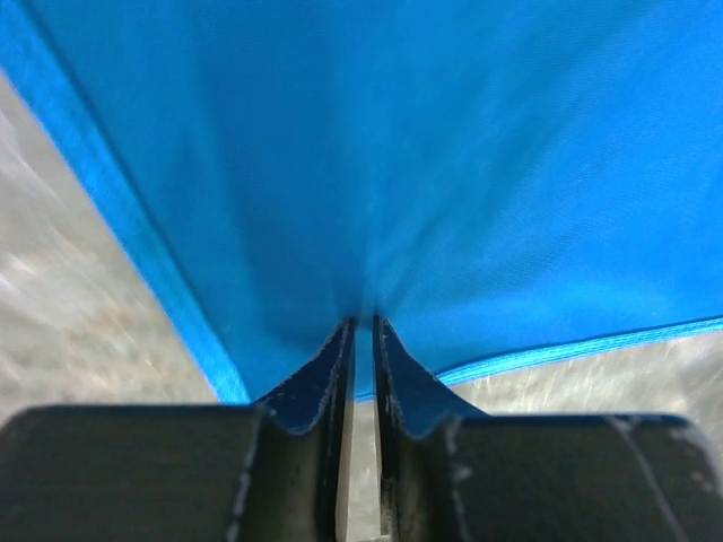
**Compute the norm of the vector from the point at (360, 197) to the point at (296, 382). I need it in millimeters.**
The distance is about 50 millimeters.

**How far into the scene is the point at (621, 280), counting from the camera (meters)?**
I'd say 0.157 meters.

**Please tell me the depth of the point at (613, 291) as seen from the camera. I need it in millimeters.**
Around 161 millimeters.

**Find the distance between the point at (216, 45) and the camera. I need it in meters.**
That's 0.085 meters.

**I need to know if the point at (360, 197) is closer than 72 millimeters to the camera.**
No.

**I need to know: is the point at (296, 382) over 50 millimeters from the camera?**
Yes.

